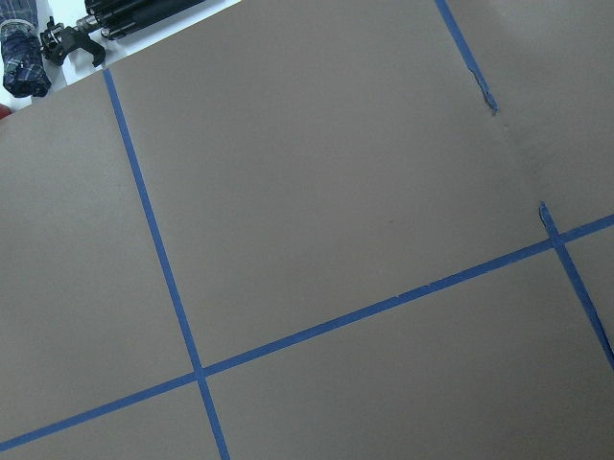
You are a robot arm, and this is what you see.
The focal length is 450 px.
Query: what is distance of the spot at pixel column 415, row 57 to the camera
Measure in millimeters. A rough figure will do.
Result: 496 mm
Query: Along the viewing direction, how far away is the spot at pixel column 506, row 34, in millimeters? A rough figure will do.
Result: 480 mm
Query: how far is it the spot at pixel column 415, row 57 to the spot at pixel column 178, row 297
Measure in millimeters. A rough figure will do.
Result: 381 mm
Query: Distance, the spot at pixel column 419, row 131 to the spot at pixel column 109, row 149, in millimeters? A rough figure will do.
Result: 376 mm
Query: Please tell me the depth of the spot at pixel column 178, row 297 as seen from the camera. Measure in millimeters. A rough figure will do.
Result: 515 mm
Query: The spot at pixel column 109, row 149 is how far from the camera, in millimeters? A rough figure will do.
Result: 558 mm
